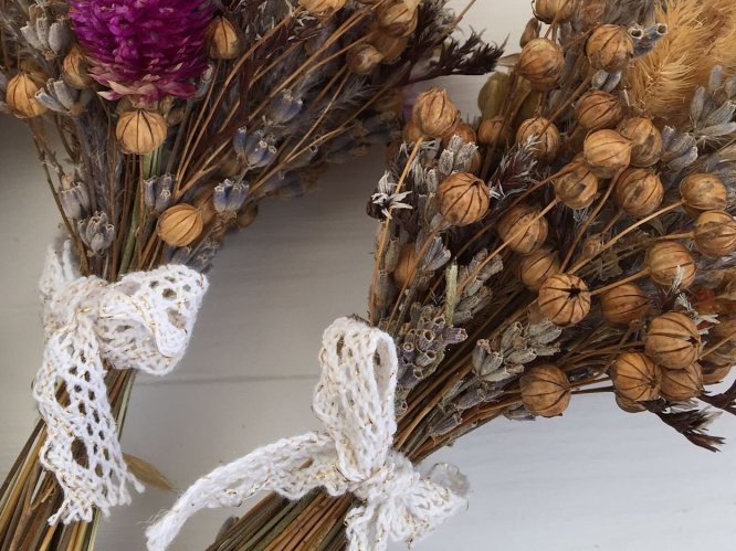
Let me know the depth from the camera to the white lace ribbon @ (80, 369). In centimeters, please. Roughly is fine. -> 20 centimeters
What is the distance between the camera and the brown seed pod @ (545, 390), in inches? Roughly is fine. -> 8 inches
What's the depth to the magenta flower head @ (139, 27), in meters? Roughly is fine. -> 0.19 meters
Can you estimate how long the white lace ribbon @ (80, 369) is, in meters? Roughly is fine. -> 0.04 meters
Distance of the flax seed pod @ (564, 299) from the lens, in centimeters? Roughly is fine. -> 19 centimeters
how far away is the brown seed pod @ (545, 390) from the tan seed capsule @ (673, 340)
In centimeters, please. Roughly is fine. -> 2 centimeters
